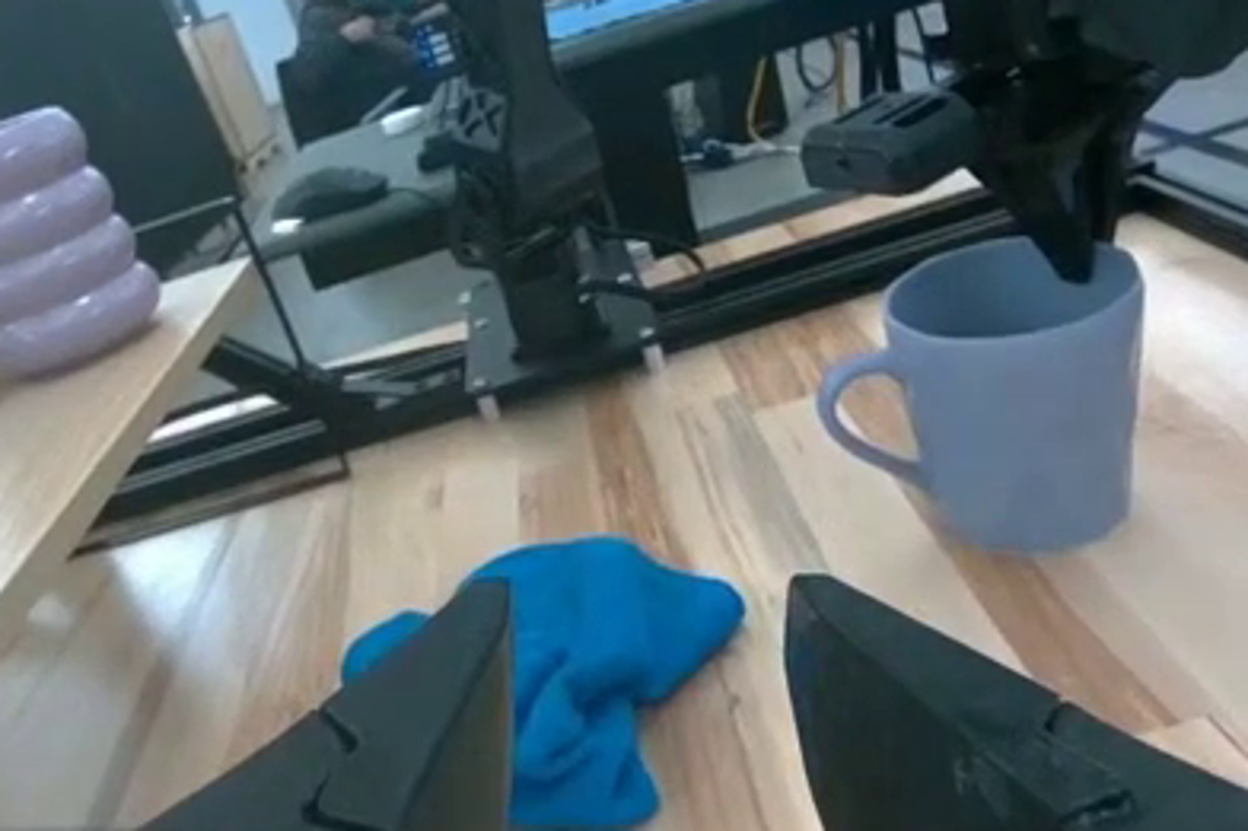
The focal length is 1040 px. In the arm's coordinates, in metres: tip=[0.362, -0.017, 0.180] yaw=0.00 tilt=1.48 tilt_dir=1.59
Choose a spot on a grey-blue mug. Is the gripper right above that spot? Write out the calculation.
Grey-blue mug: pixel (1010, 355)
Going straight down, the gripper lands: below the image
Gap right in the image ≈ 0.127 m
Gap up in the image ≈ 0.239 m
Image right, in the arm's axes = (cos(yaw), sin(yaw)) = (cos(0.00), sin(0.00)) = (1.000, 0.000)
Image up, in the arm's axes = (-sin(yaw), cos(yaw)) = (0.000, 1.000)
Move = gap right · image right + gap up · image up = 0.127 · (1.000, 0.000) + 0.239 · (0.000, 1.000) = (0.127, 0.239) m
Goal = tip + move = (0.362, -0.017) + (0.127, 0.239) = (0.489, 0.222) m
Distance to move = √(0.127² + 0.239²) = 0.271 m
Lined up (within 0.02 m)? 0.271 ≥ 0.02, so no
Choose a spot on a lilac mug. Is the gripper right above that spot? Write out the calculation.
Lilac mug: pixel (7, 202)
Going straight down, the gripper lands: below the image
Gap right in the image ≈ -0.247 m
Gap up in the image ≈ 0.353 m
Image right, in the arm's axes = (cos(yaw), sin(yaw)) = (cos(0.00), sin(0.00)) = (1.000, 0.000)
Image up, in the arm's axes = (-sin(yaw), cos(yaw)) = (0.000, 1.000)
Move = gap right · image right + gap up · image up = -0.247 · (1.000, 0.000) + 0.353 · (0.000, 1.000) = (-0.247, 0.353) m
Goal = tip + move = (0.362, -0.017) + (-0.247, 0.353) = (0.115, 0.336) m
Distance to move = √((-0.247)² + 0.353²) = 0.431 m
Lined up (within 0.02 m)? 0.431 ≥ 0.02, so no
